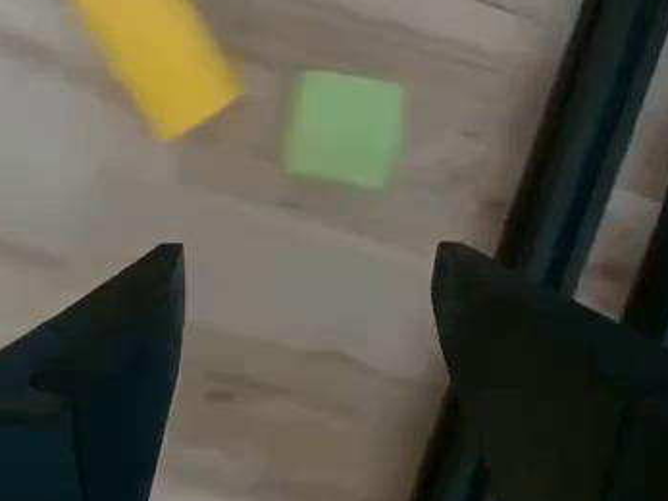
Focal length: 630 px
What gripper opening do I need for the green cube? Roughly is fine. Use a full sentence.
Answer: A grasp on the green cube requires a jaw opening of about 32 mm.
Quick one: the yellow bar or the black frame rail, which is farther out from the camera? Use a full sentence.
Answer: Given the black frame rail and the yellow bar, the farther one from the lens is the black frame rail.
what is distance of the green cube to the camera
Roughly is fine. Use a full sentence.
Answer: The green cube lies at roughly 178 mm from the camera.
